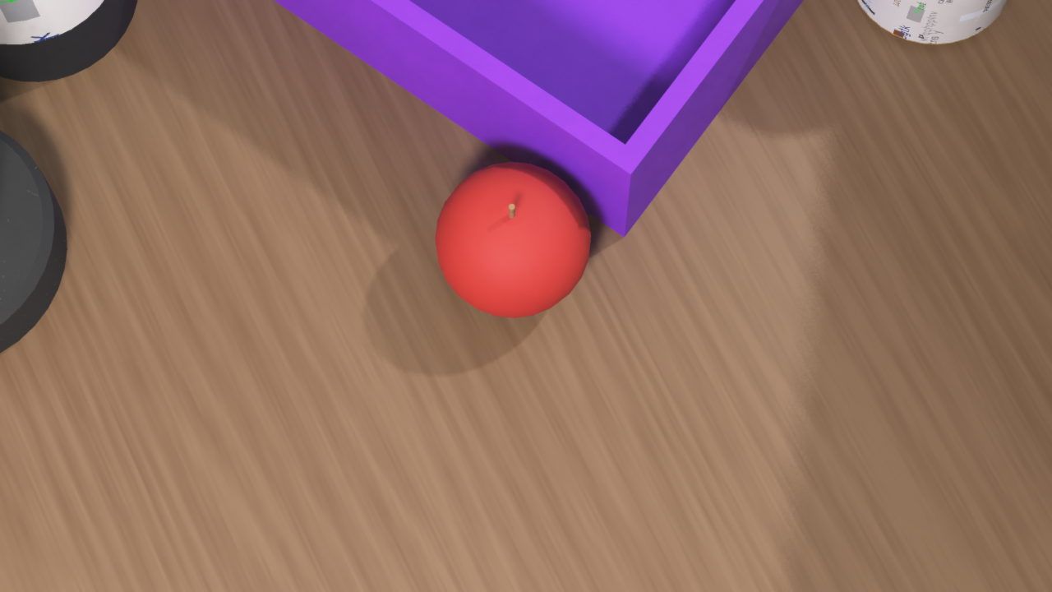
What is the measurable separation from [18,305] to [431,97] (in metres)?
0.197

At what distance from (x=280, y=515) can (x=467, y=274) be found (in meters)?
0.127

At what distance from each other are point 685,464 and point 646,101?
0.163 m

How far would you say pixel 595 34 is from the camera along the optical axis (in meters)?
1.006

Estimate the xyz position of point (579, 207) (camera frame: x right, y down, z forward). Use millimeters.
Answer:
(22, -36, 938)

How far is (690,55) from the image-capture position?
1.003 m

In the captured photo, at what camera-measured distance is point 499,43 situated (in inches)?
39.57

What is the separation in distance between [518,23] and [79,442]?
0.264 metres

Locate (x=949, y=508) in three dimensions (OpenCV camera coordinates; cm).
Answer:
(17.5, 8.8, 94.2)

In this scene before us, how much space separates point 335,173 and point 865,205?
0.229 meters

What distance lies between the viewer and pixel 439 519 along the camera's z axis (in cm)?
94.2

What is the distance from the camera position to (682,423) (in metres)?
0.954

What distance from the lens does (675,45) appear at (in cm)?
100.4

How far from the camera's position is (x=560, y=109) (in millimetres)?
917

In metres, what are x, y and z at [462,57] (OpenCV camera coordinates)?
(-0.026, -0.097, 0.925)

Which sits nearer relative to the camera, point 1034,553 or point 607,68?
point 1034,553

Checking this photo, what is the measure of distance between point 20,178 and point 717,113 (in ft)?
0.981

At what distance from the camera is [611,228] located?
0.980m

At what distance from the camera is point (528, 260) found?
91.9 centimetres

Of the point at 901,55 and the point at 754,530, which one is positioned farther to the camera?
the point at 901,55
